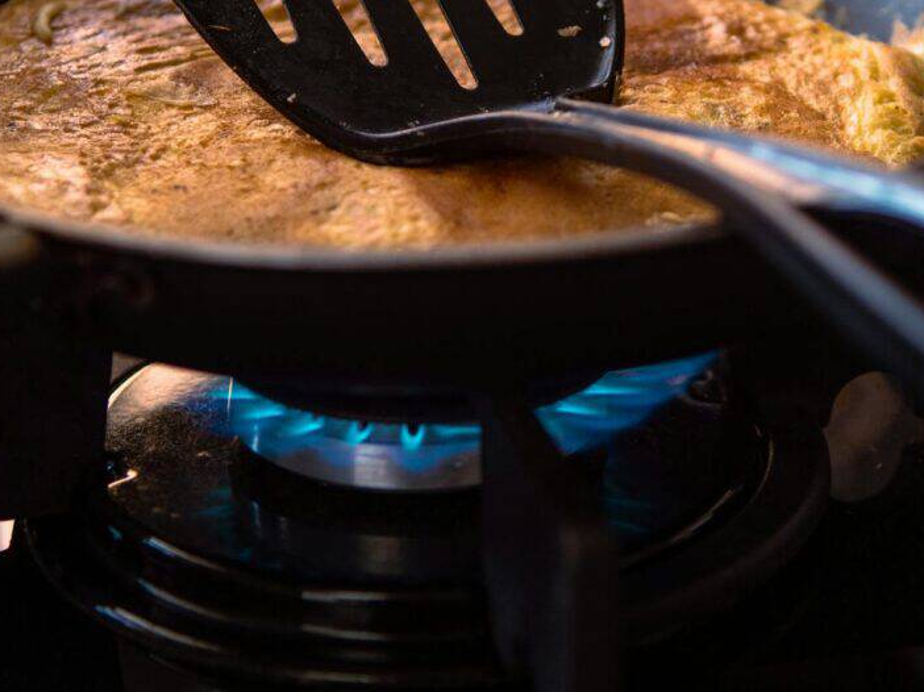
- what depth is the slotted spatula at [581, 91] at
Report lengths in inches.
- 18.8 in.
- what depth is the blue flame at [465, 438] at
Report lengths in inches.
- 17.6 in.
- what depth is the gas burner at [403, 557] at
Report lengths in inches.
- 16.8 in.
